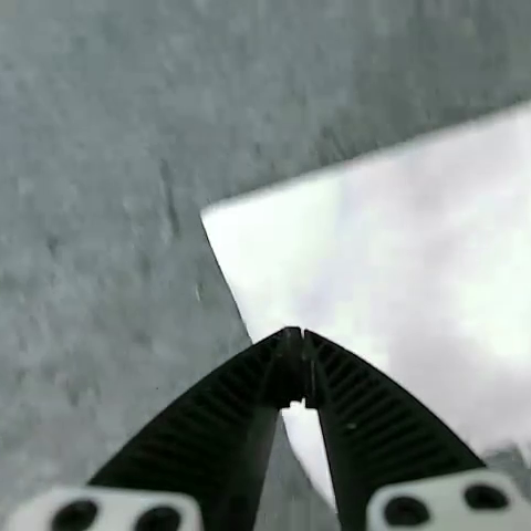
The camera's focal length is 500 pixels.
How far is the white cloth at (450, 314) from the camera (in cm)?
23.9
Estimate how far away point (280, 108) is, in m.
0.223
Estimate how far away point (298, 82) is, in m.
0.223
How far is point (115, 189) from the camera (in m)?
0.220
